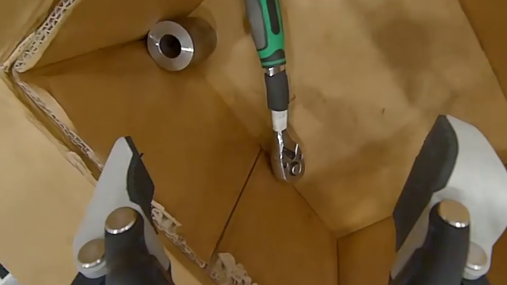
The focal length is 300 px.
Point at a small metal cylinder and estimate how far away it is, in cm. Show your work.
Position in the image: (183, 43)
Endpoints: (147, 49), (216, 39)
Apparent span = sqrt((216 - 147)^2 + (49 - 39)^2) = 70 px
Actual span ≈ 5.9 cm
Distance = focal length * actual span / apparent span = 300 * 5.9 / 70 = 25.3 cm
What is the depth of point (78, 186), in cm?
15.5
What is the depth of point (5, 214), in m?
0.17
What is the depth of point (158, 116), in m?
0.22
